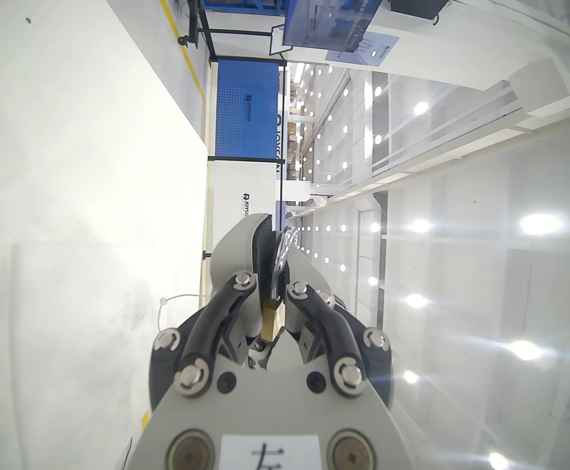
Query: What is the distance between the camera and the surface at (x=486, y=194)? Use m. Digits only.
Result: 4.301
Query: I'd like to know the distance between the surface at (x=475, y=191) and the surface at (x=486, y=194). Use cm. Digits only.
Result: 23.0
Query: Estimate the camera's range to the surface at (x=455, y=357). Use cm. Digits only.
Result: 461.8
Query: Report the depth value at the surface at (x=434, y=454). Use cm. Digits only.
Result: 467.0
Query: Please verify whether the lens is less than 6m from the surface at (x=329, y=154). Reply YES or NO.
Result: NO
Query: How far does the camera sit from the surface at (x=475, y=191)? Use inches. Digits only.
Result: 176.6
